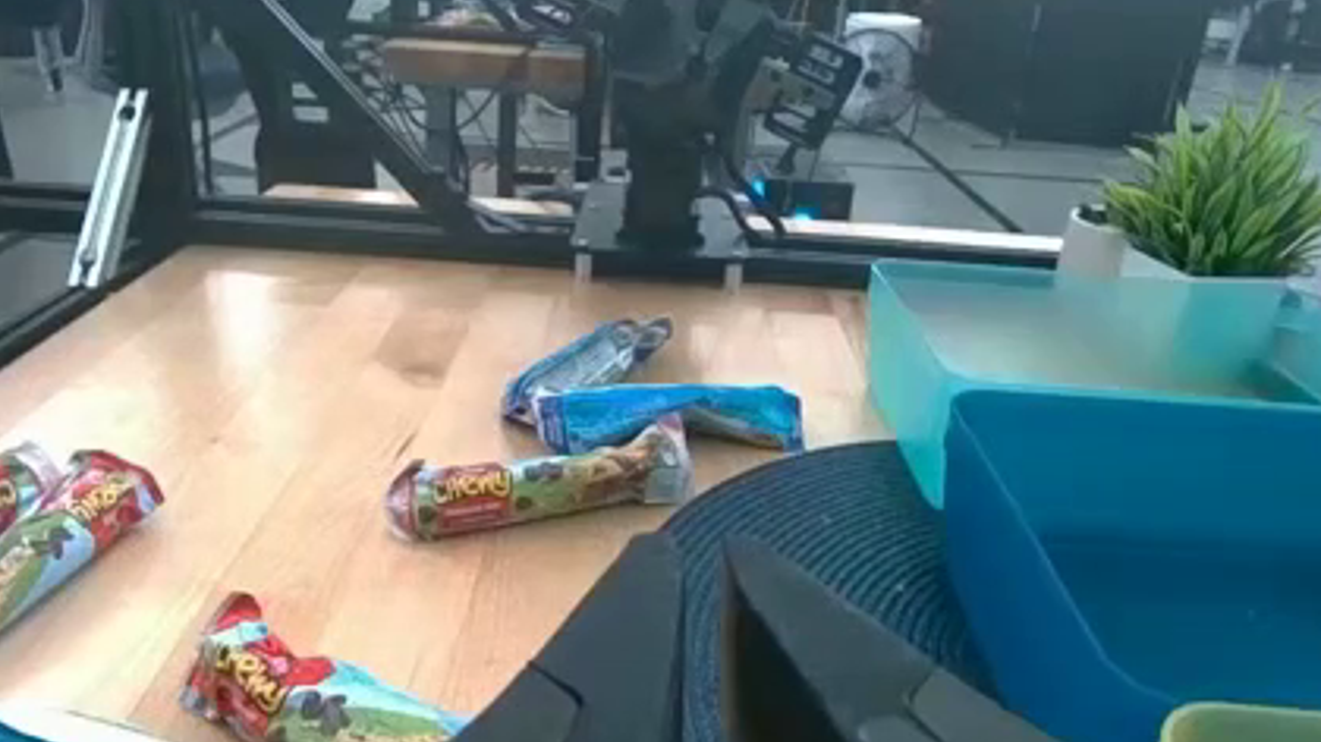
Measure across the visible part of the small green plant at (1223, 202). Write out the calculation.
Real size: about 10.3 cm
Endpoints: (1177, 128), (1268, 275)
Size in the image = sqrt((1268 - 1177)^2 + (275 - 128)^2) = 173 px
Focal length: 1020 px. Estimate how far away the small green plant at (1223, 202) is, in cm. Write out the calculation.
Distance = focal length * real size / size in the image = 1020 * 10.3 / 173 = 60.7 cm
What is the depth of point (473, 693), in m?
0.34
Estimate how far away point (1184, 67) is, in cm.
494.6
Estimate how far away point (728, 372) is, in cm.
60.4
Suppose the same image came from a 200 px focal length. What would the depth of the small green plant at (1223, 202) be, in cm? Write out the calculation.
Distance = focal length * real size / size in the image = 200 * 10.3 / 173 = 11.9 cm
